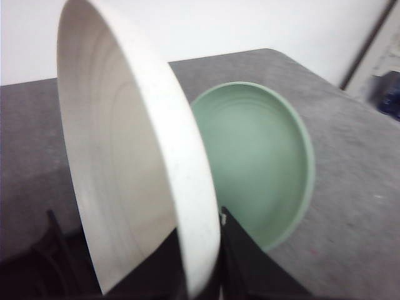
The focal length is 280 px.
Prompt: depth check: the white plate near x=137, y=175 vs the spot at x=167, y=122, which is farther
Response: The white plate near x=137, y=175.

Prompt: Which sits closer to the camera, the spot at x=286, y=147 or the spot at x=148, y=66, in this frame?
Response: The spot at x=148, y=66 sits closer.

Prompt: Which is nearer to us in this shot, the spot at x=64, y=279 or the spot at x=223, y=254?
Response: The spot at x=223, y=254.

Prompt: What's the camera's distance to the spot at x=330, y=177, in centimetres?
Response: 51.9 centimeters, roughly.

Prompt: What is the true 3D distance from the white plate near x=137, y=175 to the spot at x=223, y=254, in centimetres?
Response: Straight line: 10.3 centimeters.

